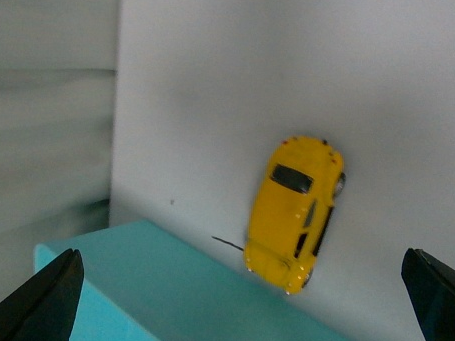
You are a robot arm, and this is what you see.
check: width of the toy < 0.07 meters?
Yep
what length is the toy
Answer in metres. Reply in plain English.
The real-world length of the toy comes to approximately 0.103 meters.
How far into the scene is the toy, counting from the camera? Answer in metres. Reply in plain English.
The z-distance from the camera to the toy is 0.237 meters.
